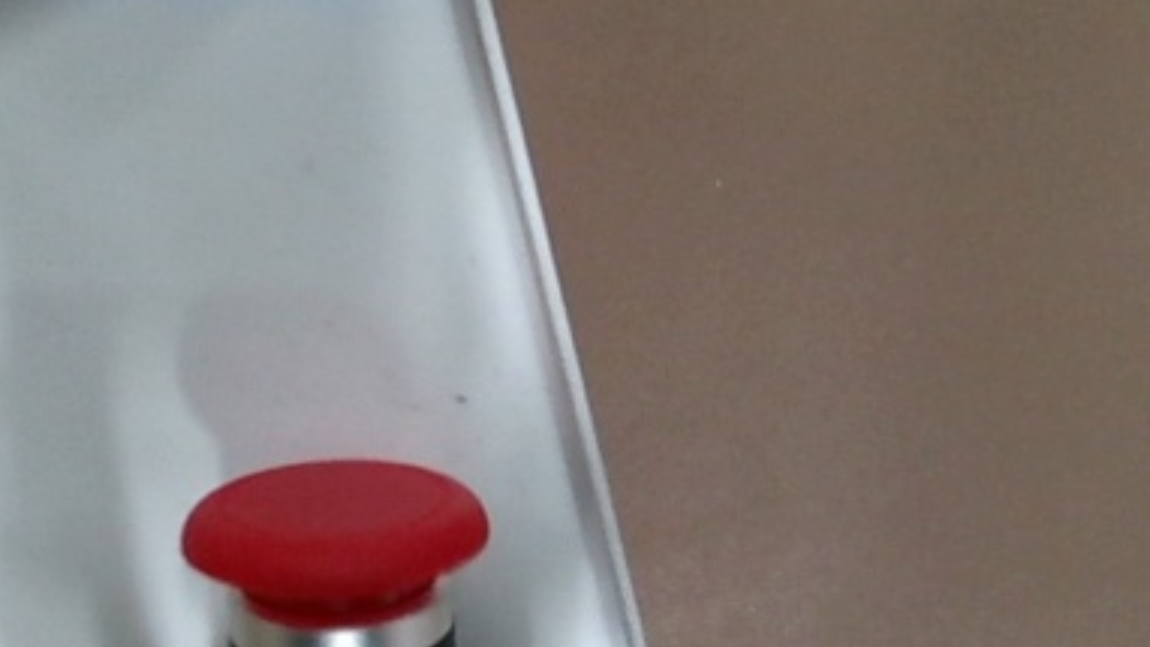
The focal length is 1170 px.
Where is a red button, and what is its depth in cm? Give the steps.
Pixel: (332, 543)
Edge pixels: (182, 544), (486, 544)
Size in the image = 486 - 182 = 304 px
True size ≈ 3.7 cm
Depth = focal length · true size / size in the image = 1170 · 3.7 / 304 = 14.2 cm
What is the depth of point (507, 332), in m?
0.158
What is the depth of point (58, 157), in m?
0.154
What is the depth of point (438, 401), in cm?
16.1
